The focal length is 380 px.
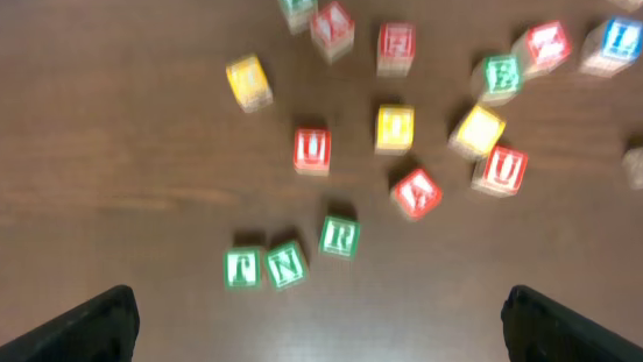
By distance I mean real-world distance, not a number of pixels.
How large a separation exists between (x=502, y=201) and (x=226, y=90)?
0.905 feet

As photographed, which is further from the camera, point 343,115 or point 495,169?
point 343,115

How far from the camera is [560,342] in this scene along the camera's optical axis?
0.07 m

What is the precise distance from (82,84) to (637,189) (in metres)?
0.53

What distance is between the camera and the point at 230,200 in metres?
0.35

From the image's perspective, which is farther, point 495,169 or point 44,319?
point 44,319

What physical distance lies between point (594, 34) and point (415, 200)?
22.3 cm

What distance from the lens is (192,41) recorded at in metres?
0.37

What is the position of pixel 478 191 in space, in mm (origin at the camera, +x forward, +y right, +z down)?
(342, 141, 9)

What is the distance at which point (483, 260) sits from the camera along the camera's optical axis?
0.34 metres

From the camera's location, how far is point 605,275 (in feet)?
1.08

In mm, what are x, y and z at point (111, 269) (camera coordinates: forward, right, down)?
(350, -196, 83)

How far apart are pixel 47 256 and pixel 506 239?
1.393ft

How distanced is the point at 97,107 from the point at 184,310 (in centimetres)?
21.5

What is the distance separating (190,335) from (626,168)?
16.45 inches

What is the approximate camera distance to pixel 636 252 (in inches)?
13.00

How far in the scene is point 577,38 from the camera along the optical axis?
0.35 meters

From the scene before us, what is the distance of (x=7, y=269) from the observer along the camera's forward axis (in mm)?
354

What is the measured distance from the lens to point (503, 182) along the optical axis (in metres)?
0.31

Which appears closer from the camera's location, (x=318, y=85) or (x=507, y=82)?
(x=507, y=82)

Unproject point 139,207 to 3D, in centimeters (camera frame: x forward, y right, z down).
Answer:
(35.5, -17.2, 2.5)
